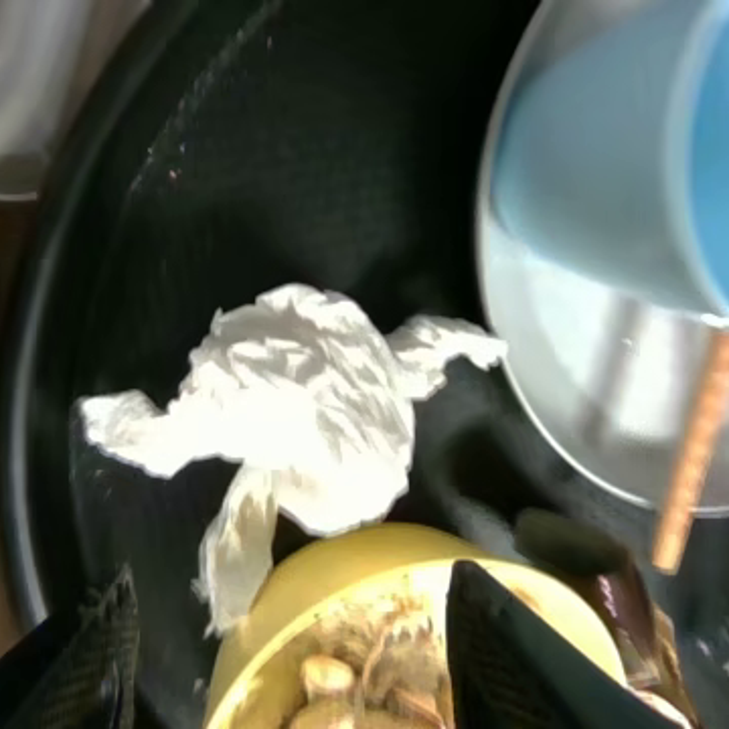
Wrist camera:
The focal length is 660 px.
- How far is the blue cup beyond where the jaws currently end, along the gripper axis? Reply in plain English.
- The blue cup: 78 mm.
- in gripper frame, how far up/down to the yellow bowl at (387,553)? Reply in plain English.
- It's 42 mm down.
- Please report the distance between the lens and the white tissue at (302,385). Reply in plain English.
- About 149 mm.
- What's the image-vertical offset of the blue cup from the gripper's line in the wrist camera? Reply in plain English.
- Go 49 mm up.
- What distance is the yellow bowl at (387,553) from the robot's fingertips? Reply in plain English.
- approx 74 mm
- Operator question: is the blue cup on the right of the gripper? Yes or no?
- Yes
